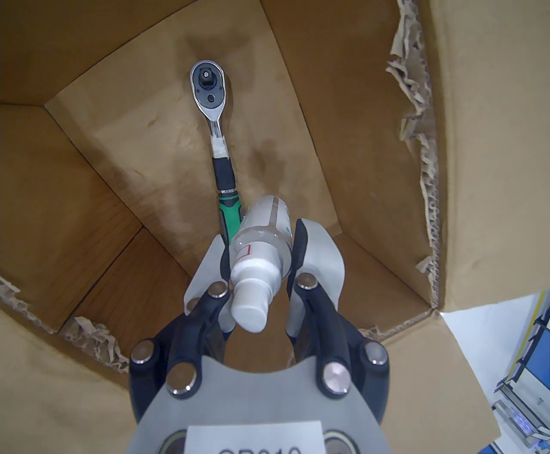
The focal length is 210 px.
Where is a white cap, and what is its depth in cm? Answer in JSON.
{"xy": [252, 295], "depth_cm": 8.4}
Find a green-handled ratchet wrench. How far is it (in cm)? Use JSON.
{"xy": [207, 76], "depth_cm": 17.7}
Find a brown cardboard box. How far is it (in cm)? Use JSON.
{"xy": [108, 222], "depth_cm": 19.5}
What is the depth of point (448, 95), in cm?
7.9
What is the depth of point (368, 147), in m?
0.138
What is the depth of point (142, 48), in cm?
17.0
